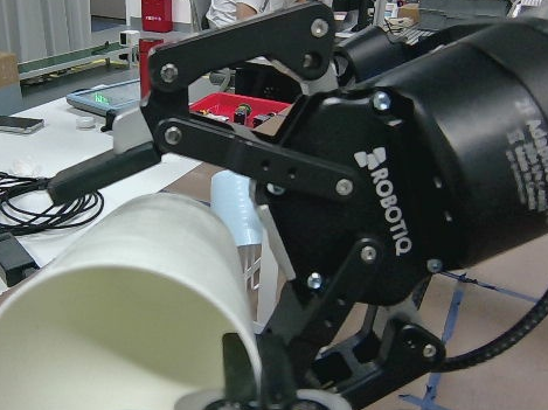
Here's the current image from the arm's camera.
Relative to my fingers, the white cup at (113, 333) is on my left.
